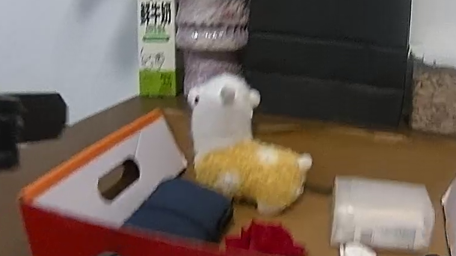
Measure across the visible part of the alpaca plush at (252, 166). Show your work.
True size ≈ 14.2 cm
Endpoints: (190, 91), (286, 208)
Size in pixels = √((286 − 190)² + (208 − 91)²) = 151 px
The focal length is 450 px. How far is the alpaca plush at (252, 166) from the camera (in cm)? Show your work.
Distance = focal length × true size / size in pixels = 450 × 14.2 / 151 = 42.3 cm
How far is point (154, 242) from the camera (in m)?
0.249
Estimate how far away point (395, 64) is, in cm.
64.4
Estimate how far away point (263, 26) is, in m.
0.699
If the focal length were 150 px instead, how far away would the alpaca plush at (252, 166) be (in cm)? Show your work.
Distance = focal length × true size / size in pixels = 150 × 14.2 / 151 = 14.1 cm
